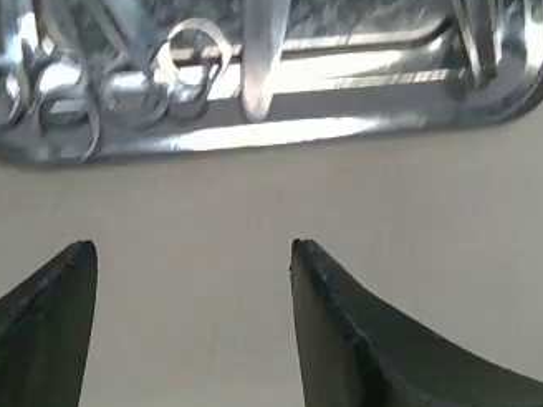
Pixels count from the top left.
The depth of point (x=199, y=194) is 10 inches.
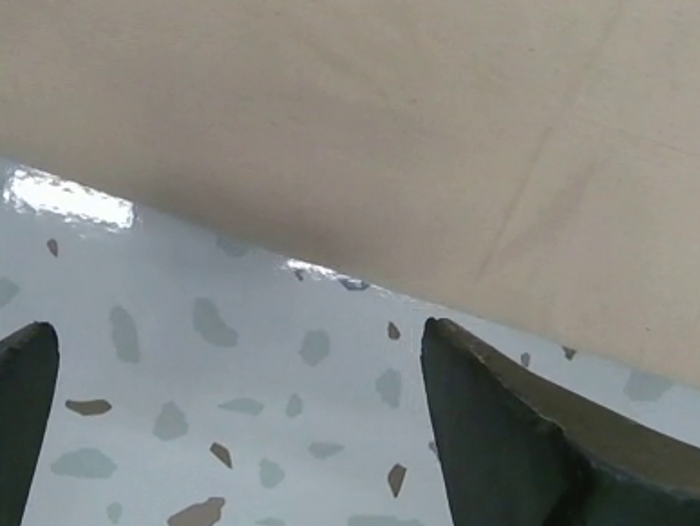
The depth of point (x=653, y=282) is 9 inches.
